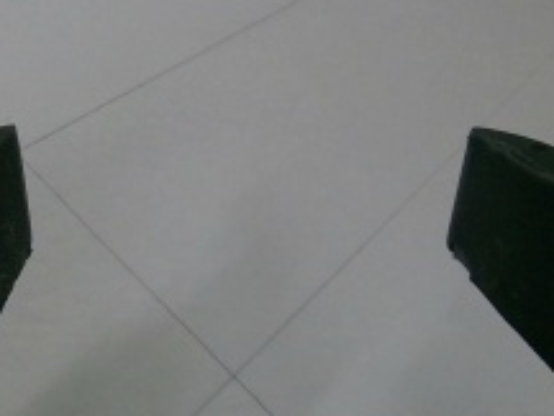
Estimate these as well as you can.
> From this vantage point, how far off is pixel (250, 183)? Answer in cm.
17.4
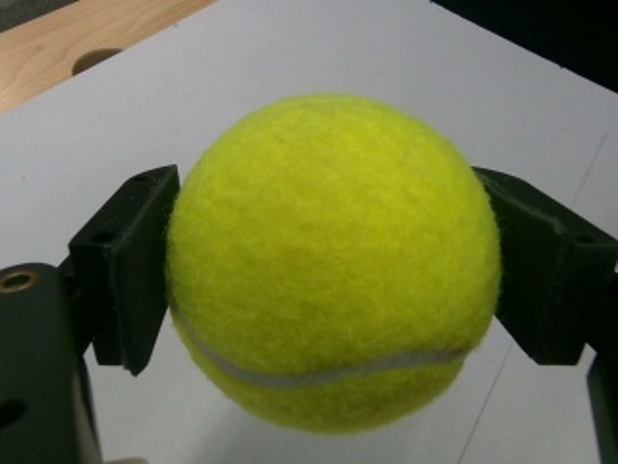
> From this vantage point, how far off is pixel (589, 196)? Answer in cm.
27.6
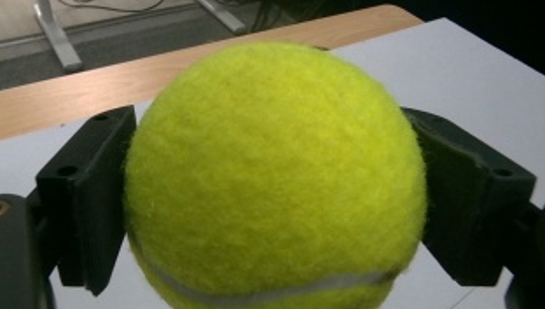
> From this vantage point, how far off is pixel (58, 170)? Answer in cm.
7.4
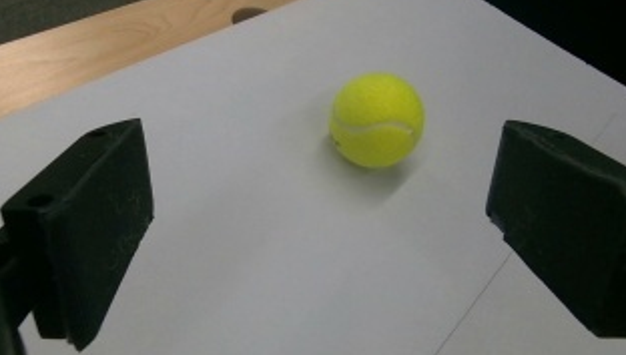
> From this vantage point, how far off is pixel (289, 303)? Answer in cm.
25.0
